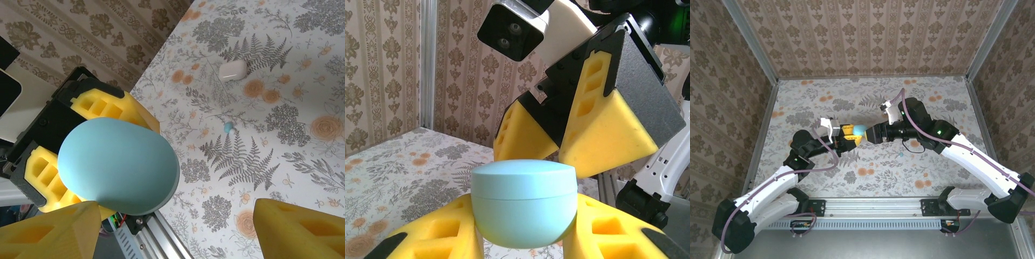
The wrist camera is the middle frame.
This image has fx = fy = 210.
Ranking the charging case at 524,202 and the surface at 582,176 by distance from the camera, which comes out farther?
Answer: the surface at 582,176
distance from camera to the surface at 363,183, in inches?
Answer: 19.7 in
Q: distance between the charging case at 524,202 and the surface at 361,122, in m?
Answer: 0.758 m
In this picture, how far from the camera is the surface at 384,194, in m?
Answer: 0.482 m
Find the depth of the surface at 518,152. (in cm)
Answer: 16.7 cm
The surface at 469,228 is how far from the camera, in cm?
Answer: 6.4 cm
